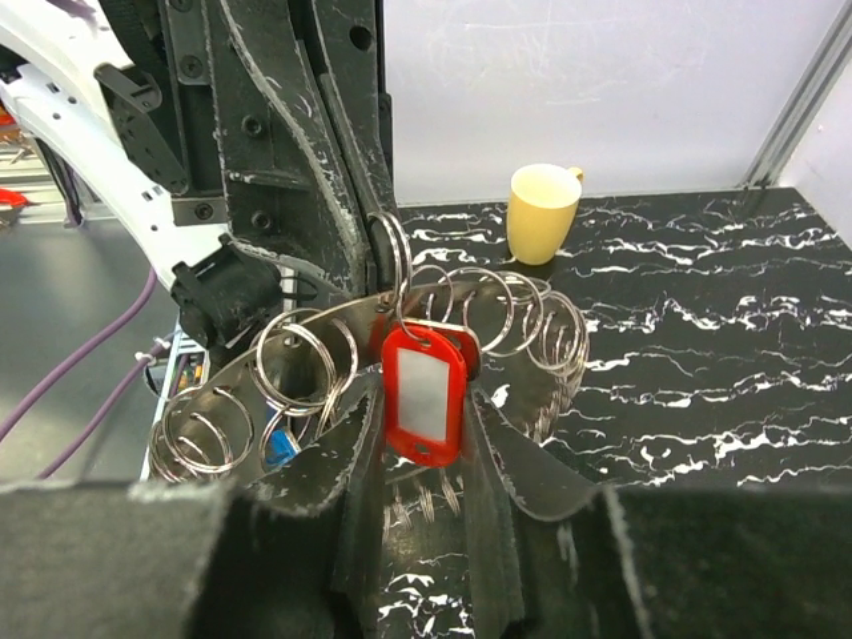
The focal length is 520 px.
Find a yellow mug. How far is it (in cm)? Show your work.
Pixel: (546, 189)
Endpoints: (535, 264), (549, 164)
Span in the image = √((549 - 535)² + (264 - 164)²) = 101 px
Actual span ≈ 12.1 cm
Depth = focal length · actual span / span in the image = 520 · 12.1 / 101 = 62.3 cm
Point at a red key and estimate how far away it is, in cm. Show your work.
Pixel: (424, 372)
Endpoints: (385, 395), (463, 395)
Span in the image = 463 - 385 = 78 px
Actual span ≈ 2.0 cm
Depth = focal length · actual span / span in the image = 520 · 2.0 / 78 = 13.3 cm
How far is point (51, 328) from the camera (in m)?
0.584
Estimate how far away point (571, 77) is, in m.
0.685
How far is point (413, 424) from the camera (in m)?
0.136
